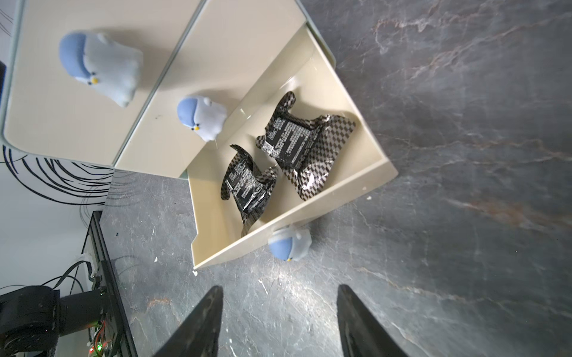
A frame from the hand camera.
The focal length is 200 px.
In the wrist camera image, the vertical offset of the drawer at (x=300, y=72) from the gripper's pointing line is 3.4 inches up.
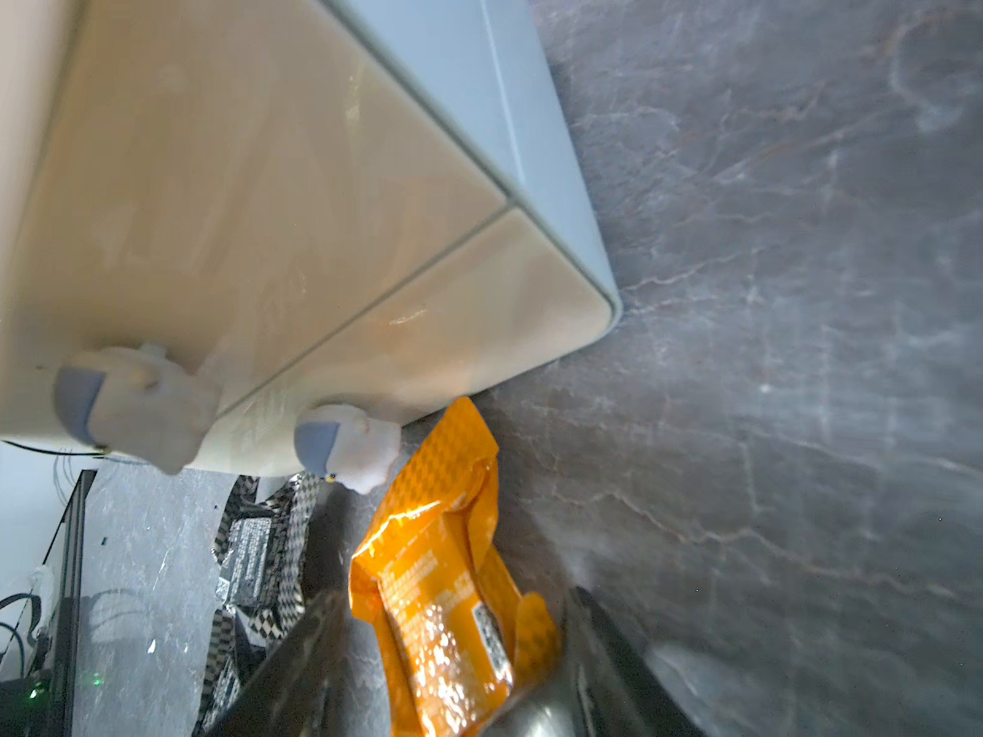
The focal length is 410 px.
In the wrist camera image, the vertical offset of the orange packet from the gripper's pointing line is 0.3 inches down.
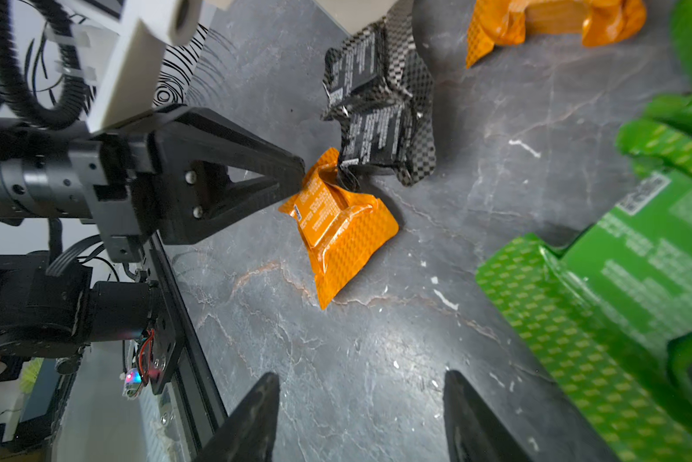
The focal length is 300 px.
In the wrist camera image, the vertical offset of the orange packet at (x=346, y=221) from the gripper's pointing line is 0.2 inches up.
